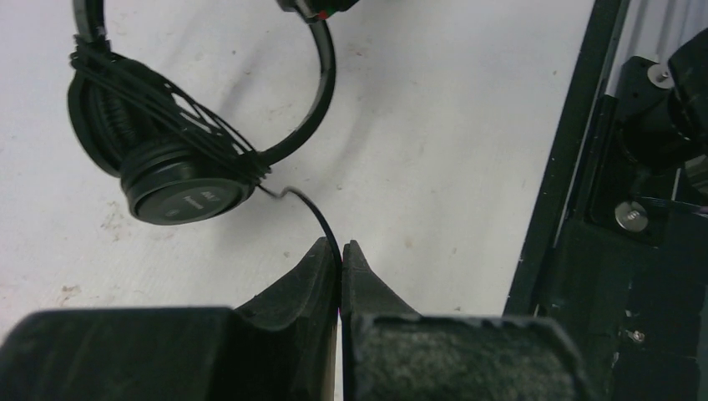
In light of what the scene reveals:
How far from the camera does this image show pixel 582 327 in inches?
12.11

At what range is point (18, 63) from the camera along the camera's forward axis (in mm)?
365

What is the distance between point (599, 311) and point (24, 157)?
1.785ft

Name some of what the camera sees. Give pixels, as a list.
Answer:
- cord (321, 218)

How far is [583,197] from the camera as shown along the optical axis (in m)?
0.341

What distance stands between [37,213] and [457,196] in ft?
1.266

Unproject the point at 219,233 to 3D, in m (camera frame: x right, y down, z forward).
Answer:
(-0.119, 0.026, 0.324)

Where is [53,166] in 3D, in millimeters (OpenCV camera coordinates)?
(-281, -36, 336)

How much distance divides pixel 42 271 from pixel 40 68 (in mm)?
210

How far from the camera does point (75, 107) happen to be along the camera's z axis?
0.193 m

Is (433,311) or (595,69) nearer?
(433,311)

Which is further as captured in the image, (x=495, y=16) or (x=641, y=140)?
(x=495, y=16)

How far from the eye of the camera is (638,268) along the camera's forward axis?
32.3cm

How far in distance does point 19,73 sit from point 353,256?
441mm

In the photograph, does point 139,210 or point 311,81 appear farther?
point 311,81

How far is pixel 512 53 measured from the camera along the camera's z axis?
38.6 cm

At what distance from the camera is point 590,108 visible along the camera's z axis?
0.372 meters

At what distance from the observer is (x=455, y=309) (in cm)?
31.2
